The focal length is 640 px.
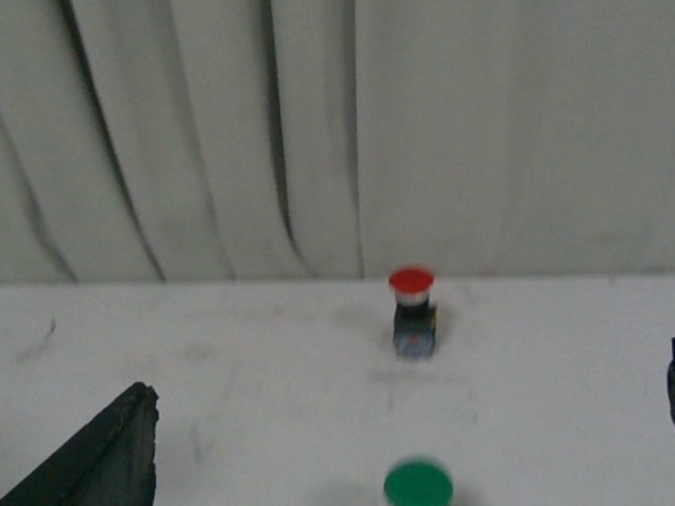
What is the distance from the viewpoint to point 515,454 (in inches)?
17.99

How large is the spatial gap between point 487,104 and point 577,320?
0.708ft

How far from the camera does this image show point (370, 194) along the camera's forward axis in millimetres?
602

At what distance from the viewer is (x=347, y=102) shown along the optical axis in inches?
21.68

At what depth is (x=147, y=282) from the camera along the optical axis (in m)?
0.72

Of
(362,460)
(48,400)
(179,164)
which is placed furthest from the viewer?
(179,164)

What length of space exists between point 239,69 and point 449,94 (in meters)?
0.18

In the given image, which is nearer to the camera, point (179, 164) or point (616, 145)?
point (616, 145)

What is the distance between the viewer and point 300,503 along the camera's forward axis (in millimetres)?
440

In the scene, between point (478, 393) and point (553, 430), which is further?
point (478, 393)

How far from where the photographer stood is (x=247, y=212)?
2.077 ft

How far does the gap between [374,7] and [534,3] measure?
12.3 centimetres

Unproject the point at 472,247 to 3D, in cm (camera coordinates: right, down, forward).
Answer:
(13.4, -0.6, 63.1)

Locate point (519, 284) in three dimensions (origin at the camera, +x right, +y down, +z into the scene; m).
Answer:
(0.185, 0.031, 0.644)

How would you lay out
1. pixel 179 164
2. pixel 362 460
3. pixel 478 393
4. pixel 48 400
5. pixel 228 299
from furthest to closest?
pixel 228 299
pixel 179 164
pixel 48 400
pixel 478 393
pixel 362 460

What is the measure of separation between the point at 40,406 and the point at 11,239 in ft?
0.77

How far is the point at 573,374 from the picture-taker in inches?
20.59

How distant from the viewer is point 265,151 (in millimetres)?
587

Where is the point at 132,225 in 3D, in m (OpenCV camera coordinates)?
(-0.217, -0.030, 0.671)

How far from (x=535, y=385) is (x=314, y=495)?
0.20 m

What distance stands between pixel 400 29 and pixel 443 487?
0.35 metres

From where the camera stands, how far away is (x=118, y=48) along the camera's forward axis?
1.801ft

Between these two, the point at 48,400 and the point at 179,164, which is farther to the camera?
the point at 179,164
